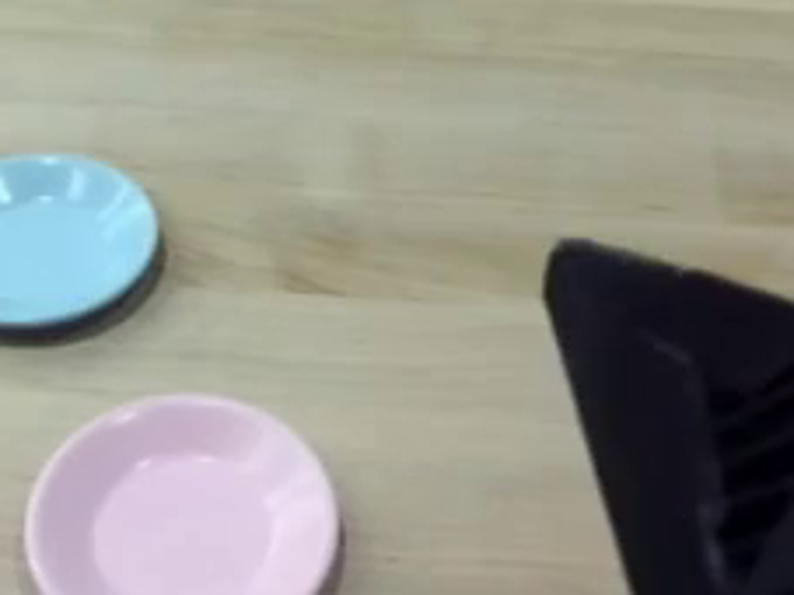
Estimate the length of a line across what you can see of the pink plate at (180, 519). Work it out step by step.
Real size ≈ 7.9 cm
Opposite edges: (26, 523), (341, 523)
Size in pixels = 341 - 26 = 315 px
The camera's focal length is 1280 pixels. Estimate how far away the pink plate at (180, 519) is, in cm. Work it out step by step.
Distance from the camera = focal length · real size / size in pixels = 1280 · 7.9 / 315 = 32.1 cm
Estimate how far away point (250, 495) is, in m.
0.332
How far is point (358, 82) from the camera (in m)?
0.486
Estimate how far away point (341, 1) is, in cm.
53.0
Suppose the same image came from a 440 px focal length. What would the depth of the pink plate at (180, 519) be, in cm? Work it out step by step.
Distance from the camera = focal length · real size / size in pixels = 440 · 7.9 / 315 = 11.0 cm
